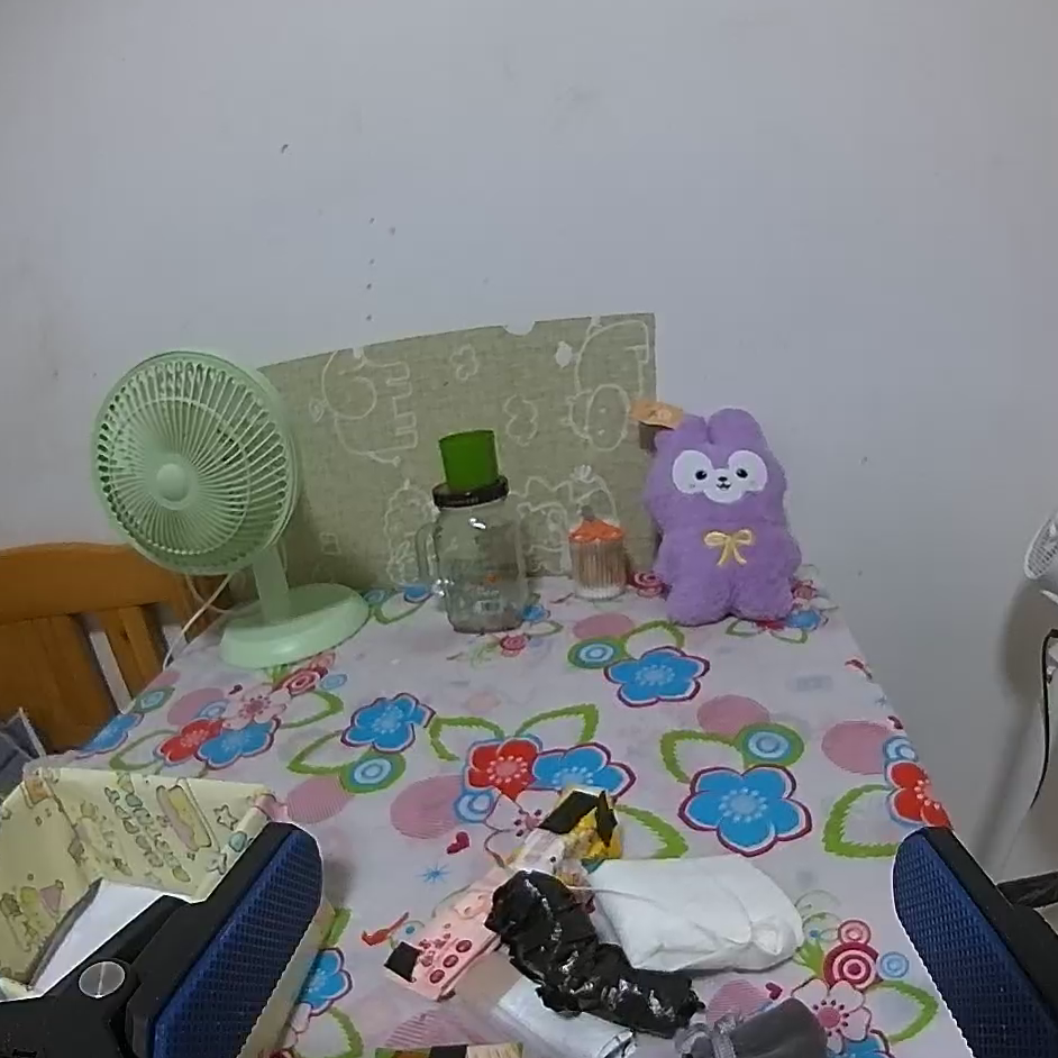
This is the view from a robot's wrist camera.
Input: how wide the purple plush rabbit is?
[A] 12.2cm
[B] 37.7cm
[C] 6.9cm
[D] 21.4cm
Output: A
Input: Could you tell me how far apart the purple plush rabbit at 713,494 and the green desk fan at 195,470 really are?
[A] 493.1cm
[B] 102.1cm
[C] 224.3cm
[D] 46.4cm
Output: D
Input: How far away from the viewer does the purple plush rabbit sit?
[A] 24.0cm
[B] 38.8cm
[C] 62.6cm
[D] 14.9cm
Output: C
